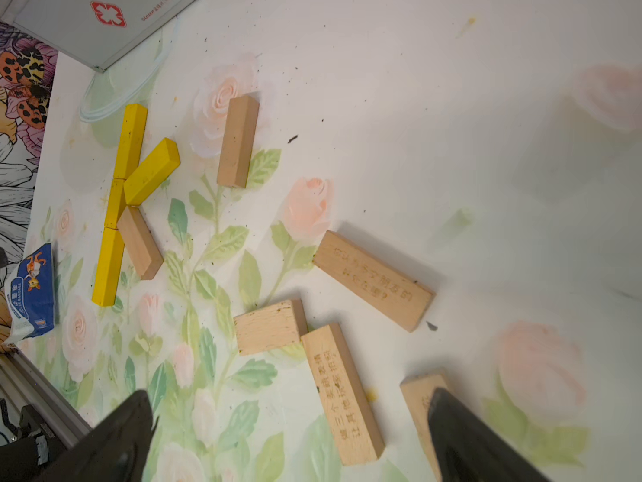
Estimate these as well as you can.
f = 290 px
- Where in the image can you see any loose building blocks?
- (373, 279)
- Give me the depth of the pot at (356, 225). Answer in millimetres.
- I can't answer that: there isn't a pot in the photo.
